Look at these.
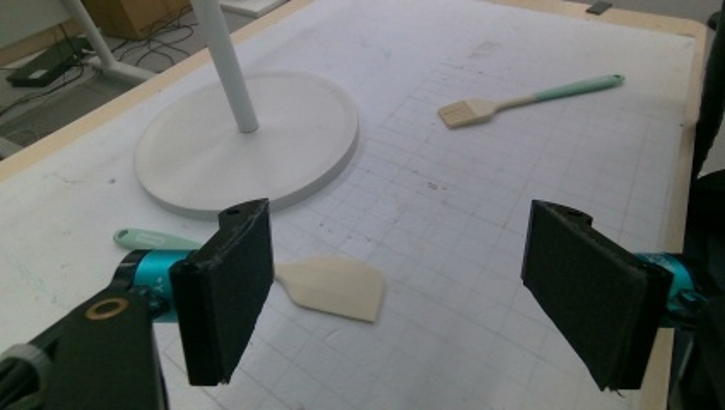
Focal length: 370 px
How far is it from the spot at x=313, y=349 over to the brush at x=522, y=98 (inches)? roughly 12.1 inches
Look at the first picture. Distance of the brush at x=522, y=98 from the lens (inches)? I'd say 14.5 inches.
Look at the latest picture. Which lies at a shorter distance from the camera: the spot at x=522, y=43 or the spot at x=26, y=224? That would be the spot at x=26, y=224.
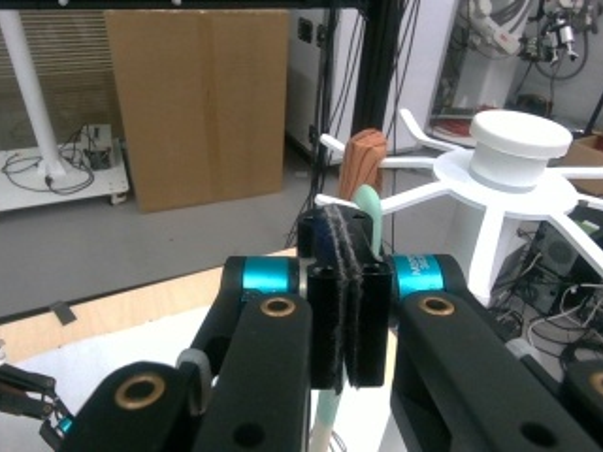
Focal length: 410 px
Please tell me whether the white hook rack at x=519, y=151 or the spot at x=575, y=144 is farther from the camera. The spot at x=575, y=144 is further.
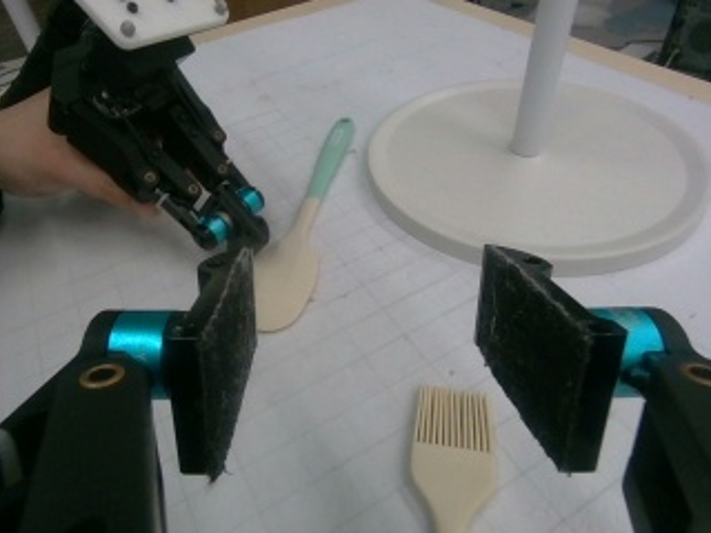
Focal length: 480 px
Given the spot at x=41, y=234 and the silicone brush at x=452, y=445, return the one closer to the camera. The silicone brush at x=452, y=445, it seems.
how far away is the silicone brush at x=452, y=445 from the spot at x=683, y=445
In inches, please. It's about 5.6 inches.
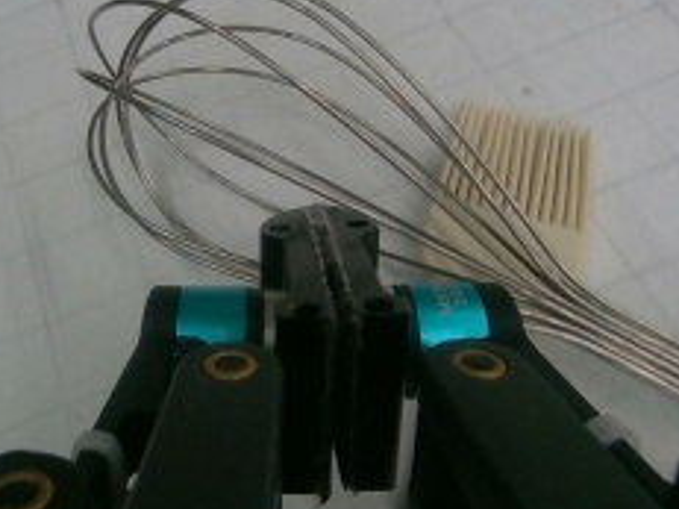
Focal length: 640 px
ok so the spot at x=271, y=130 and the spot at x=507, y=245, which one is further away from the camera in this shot The spot at x=271, y=130, by depth.
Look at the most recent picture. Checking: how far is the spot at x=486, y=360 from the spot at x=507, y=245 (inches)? Somewhere around 2.5 inches.
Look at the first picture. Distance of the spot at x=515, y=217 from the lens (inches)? It's roughly 10.8 inches from the lens.
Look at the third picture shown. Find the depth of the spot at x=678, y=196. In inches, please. I'd say 11.1 inches.
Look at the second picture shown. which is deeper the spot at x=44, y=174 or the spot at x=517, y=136 I'd go with the spot at x=44, y=174.
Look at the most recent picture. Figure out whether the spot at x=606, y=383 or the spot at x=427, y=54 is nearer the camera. Should be the spot at x=606, y=383.
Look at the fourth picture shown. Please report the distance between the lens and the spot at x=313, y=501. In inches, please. Its depth is about 4.7 inches.
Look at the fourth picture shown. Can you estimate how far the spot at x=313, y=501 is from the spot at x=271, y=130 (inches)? 3.3 inches
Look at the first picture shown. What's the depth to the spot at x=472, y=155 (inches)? It's about 12.7 inches away.
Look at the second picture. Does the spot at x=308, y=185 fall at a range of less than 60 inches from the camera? nope
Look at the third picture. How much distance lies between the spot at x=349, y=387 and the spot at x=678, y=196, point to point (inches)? Roughly 8.5 inches in a straight line.
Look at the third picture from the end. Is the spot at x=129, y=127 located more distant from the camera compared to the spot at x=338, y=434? yep
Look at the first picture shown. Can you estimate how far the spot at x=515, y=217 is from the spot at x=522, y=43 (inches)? Roughly 11.0 inches in a straight line.
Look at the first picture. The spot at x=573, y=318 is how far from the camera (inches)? 3.3 inches from the camera.
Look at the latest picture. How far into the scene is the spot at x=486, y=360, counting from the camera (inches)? Depth: 3.0 inches.
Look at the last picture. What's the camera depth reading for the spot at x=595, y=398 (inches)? Close to 5.1 inches.
